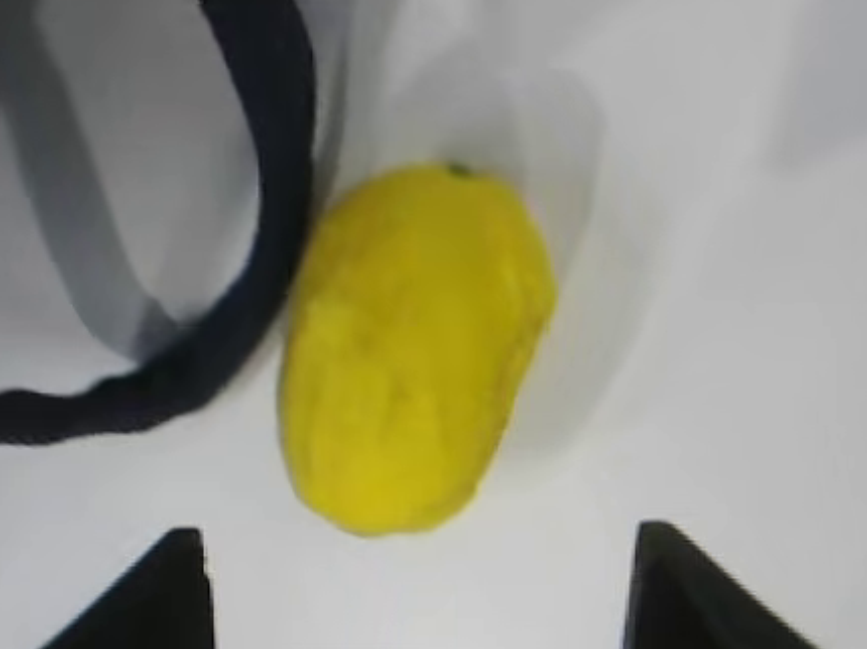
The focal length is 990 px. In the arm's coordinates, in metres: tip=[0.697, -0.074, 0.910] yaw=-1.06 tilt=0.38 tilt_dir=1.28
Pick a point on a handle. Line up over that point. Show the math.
Handle: pixel (287, 162)
Going straight down, the gripper lands at: (534, 420)
Offset right in the image ≈ -0.059 m
Offset up in the image ≈ 0.060 m
Image right, in the arm's axes = (cos(yaw), sin(yaw)) = (cos(-1.06), sin(-1.06)) = (0.489, -0.872)
Image up, in the arm's axes = (-sin(yaw), cos(yaw)) = (0.872, 0.489)
Move = offset right · image right + offset up · image up = -0.059 · (0.489, -0.872) + 0.060 · (0.872, 0.489) = (0.023, 0.081) m
New position = tip + move = (0.697, -0.074) + (0.023, 0.081) = (0.720, 0.007) m
Length of the move = √(0.023² + 0.081²) = 0.084 m
Lined up already (within 0.02 m)? 0.084 ≥ 0.02, so no
